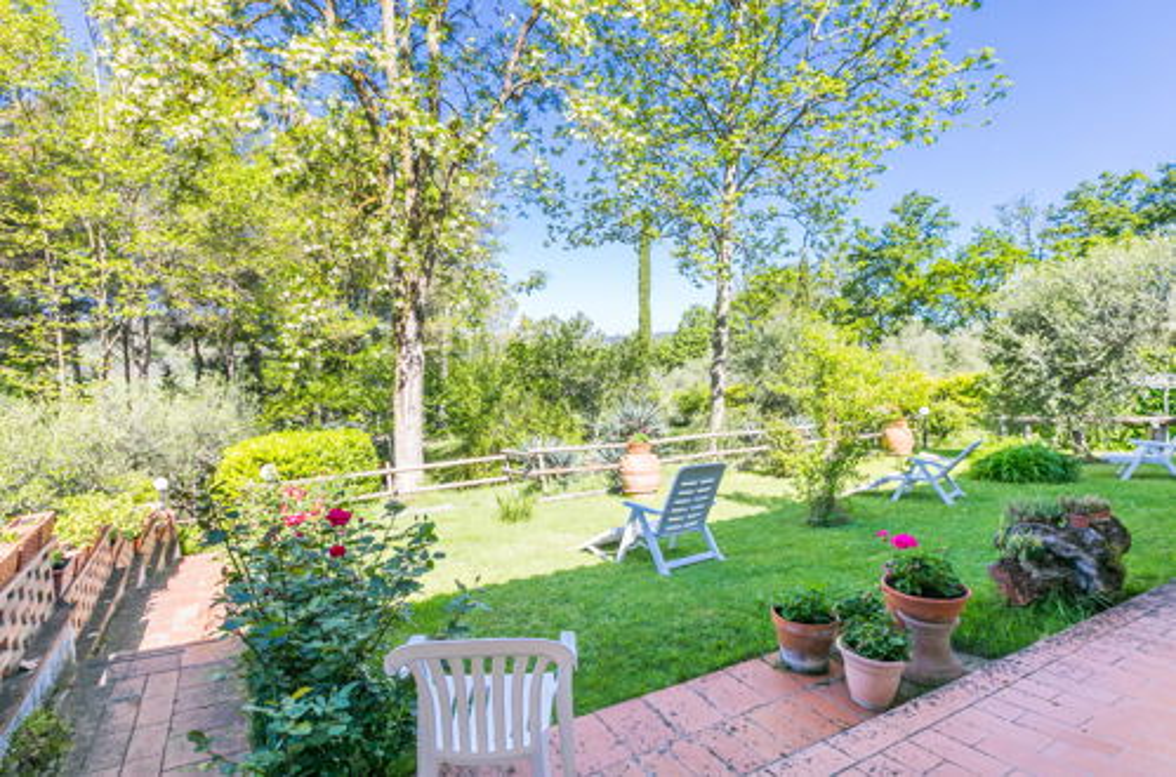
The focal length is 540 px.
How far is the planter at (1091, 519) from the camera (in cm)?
352.1
